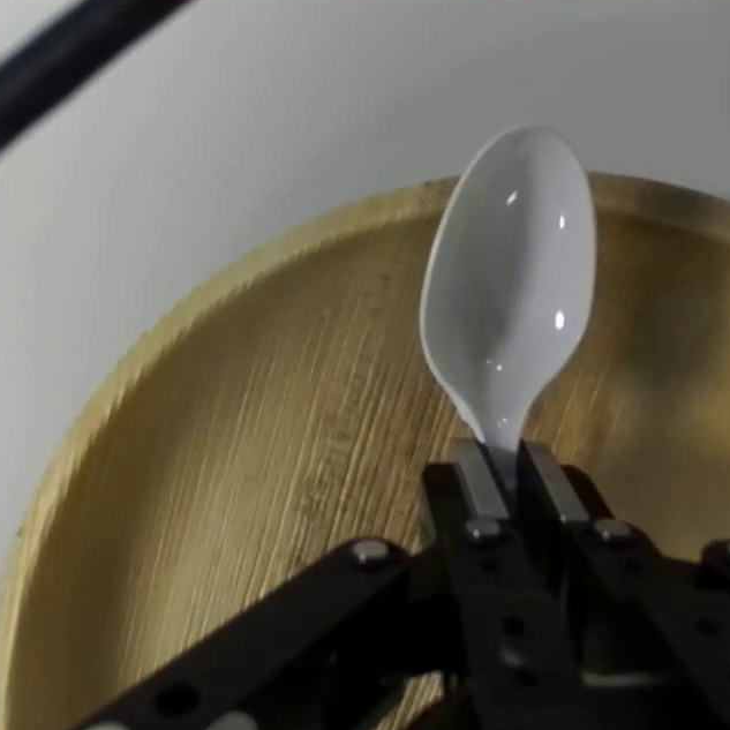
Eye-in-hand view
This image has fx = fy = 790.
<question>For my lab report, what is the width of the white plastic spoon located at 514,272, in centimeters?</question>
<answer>about 3.6 cm</answer>
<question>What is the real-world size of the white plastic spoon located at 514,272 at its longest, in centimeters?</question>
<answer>about 6.2 cm</answer>
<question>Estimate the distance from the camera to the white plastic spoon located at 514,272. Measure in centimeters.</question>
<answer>about 16.9 cm</answer>
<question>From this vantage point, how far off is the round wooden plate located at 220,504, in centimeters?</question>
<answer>about 21.0 cm</answer>
